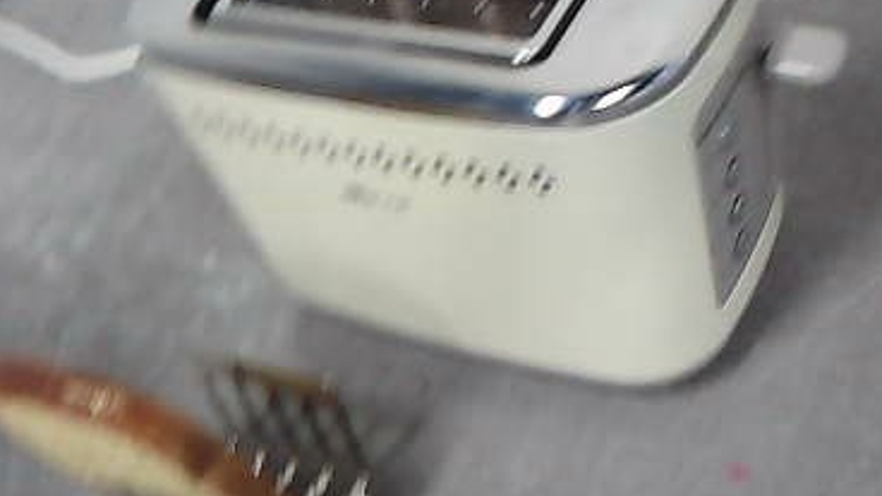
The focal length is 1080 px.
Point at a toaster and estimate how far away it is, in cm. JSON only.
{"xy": [468, 77], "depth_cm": 37.1}
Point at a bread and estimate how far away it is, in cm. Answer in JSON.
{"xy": [94, 430], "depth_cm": 37.2}
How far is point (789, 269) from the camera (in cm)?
52.6
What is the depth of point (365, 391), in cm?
53.6
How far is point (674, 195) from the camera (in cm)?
39.7
